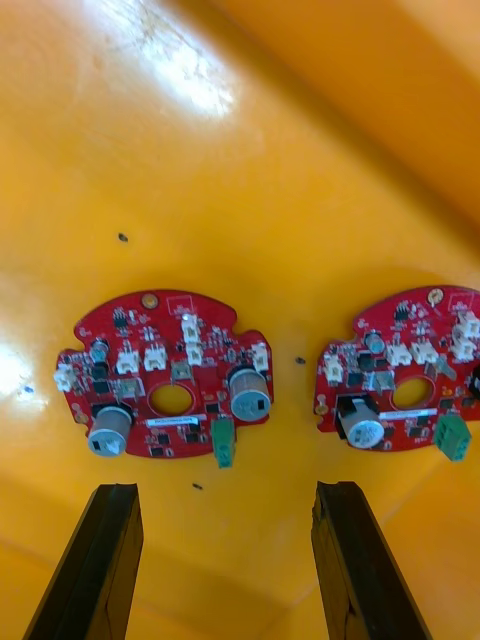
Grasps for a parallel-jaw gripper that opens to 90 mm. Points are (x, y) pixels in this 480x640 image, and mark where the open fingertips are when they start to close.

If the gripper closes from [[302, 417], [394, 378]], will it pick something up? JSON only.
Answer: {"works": false, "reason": "slips"}

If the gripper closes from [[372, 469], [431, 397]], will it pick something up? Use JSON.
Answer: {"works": false, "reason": "misses"}

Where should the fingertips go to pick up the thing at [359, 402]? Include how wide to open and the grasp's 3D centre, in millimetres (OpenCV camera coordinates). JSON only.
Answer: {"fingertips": [[310, 432], [401, 396]], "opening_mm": 44, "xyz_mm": [57, 48, 178]}

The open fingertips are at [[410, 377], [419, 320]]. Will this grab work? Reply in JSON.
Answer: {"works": true}

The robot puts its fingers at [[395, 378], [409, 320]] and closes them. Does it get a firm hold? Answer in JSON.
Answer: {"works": true}

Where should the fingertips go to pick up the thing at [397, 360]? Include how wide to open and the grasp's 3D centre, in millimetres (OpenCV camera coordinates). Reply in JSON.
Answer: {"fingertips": [[402, 390], [414, 305]], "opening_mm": 43, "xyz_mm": [75, 17, 166]}

